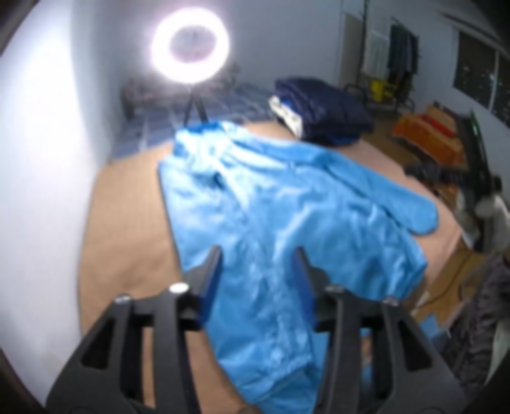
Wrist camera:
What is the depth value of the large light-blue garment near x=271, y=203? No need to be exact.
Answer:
About 403 mm
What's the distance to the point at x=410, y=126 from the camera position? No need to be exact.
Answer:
About 1308 mm
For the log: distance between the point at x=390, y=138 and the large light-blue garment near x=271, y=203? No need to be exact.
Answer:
About 2011 mm
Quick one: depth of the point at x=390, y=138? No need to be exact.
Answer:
About 1662 mm
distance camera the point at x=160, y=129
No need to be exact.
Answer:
About 794 mm
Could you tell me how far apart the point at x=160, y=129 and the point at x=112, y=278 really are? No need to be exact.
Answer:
About 728 mm
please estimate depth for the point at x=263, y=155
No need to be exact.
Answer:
About 537 mm
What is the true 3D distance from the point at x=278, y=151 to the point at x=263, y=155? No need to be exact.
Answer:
About 46 mm
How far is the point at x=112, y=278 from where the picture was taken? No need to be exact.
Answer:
About 275 mm
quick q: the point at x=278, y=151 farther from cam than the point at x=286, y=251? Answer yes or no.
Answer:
Yes
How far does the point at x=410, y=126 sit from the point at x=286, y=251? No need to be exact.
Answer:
About 1886 mm
